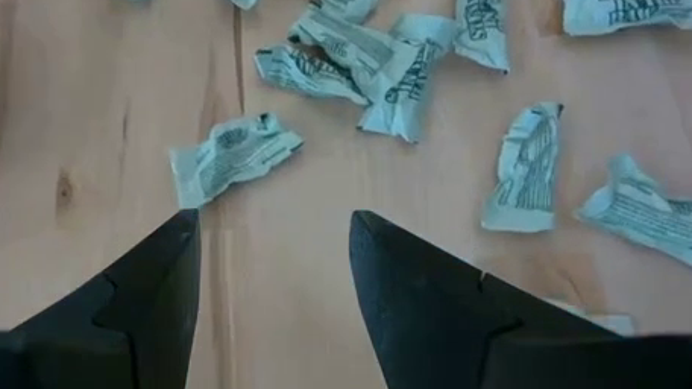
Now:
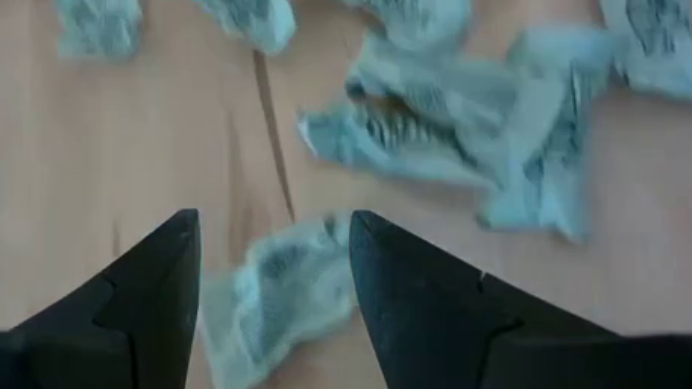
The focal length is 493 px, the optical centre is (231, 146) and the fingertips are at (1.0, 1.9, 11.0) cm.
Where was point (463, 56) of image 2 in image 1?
[366, 26]
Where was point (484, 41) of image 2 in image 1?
[380, 18]
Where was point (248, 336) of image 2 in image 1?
[204, 181]
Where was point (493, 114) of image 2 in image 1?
[374, 63]
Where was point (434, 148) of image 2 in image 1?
[336, 78]
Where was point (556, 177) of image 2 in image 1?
[403, 103]
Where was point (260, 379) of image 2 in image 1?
[207, 201]
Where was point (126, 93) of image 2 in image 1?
[142, 24]
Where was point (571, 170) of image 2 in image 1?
[413, 100]
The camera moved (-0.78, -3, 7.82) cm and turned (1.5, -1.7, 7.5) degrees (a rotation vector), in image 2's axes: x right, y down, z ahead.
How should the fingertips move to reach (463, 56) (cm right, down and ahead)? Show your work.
Same point in image 1: (366, 26)
Lens distortion: small
Without the rotation = (366, 26) rotated by (-1.5, 1.7, -7.5) degrees = (365, 21)
Parallax in x = 365 - 463 = -98 px
Pixels from centre = 365 - 231 = 134 px
Depth = (focal length * move right - pixels from centre * move ahead) / parallax = (493 * (-0.78) - 134 * 7.82) / (-98) = (-384.54 - 1047.88) / (-98) = -1432.42 / (-98) = 14.6 cm
Right of the camera = (x - centre x) * depth / focal length = (463 - 231) * 14.6 / 493 = 6.9 cm
Down from the camera = (y - centre y) * depth / focal length = (56 - 146) * 14.6 / 493 = -2.7 cm
From the fingertips = (right, down, depth) - fingertips = (6.9, -2.7, 14.6) - (1.0, 1.9, 11.0) = (5.9, -4.6, 3.6) cm
Would the fingertips close on that exact spot? no
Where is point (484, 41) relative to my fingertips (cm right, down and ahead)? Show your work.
Same point in image 1: (380, 18)
Lens distortion: small
Without the rotation = (380, 18) rotated by (-1.5, 1.7, -7.5) degrees = (378, 11)
Parallax in x = 378 - 484 = -106 px
Pixels from centre = 378 - 231 = 147 px
Depth = (focal length * move right - pixels from centre * move ahead) / parallax = (493 * (-0.78) - 147 * 7.82) / (-106) = (-384.54 - 1149.54) / (-106) = -1534.08 / (-106) = 14.5 cm
Right of the camera = (x - centre x) * depth / focal length = (484 - 231) * 14.5 / 493 = 7.4 cm
Down from the camera = (y - centre y) * depth / focal length = (41 - 146) * 14.5 / 493 = -3.1 cm
From the fingertips = (right, down, depth) - fingertips = (7.4, -3.1, 14.5) - (1.0, 1.9, 11.0) = (6.4, -5.0, 3.5) cm
Would the fingertips close on that exact spot? no
